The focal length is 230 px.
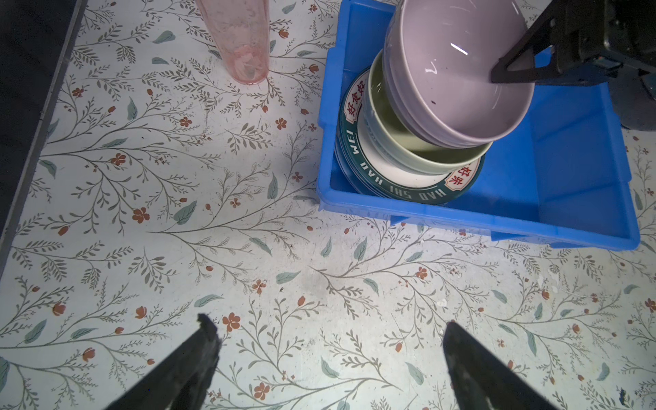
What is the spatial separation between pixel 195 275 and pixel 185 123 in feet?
0.625

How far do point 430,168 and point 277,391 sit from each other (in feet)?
0.930

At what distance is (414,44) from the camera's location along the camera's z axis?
0.799 feet

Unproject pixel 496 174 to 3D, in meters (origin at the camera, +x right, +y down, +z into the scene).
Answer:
(0.262, -0.045, 0.359)

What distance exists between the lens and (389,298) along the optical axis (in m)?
0.299

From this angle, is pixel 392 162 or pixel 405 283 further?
pixel 405 283

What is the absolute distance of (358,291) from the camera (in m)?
0.296

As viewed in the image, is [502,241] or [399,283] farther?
[502,241]

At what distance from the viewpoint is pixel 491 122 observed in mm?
242

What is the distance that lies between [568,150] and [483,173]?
0.360 feet

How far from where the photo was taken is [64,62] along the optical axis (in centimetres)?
31.1

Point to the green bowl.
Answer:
[408,142]

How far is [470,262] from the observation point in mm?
326

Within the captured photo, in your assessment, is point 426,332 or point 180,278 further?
point 426,332

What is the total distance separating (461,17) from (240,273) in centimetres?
35.6

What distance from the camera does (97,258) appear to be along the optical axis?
26.4 centimetres

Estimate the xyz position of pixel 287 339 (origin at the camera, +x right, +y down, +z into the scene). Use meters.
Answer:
(-0.048, 0.149, 0.272)

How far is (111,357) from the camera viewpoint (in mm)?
245
